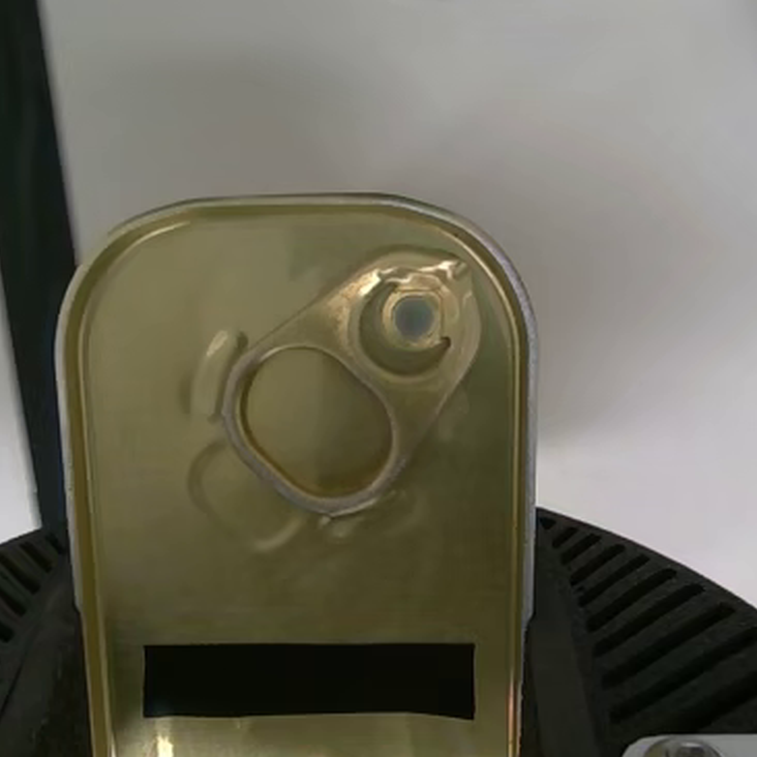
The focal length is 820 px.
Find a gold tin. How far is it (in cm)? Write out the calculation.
Location: (296, 375)
Edge pixels: (79, 586), (528, 586)
Size in the image = 528 - 79 = 449 px
Real size: about 5.1 cm
Depth = focal length * real size / size in the image = 820 * 5.1 / 449 = 9.3 cm
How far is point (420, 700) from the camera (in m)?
0.093
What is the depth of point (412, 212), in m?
0.088
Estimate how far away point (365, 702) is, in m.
0.093
